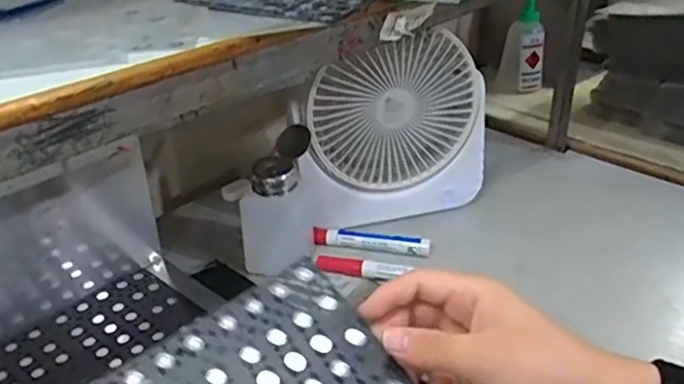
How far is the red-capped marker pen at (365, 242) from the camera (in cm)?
59.3
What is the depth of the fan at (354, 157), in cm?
58.2
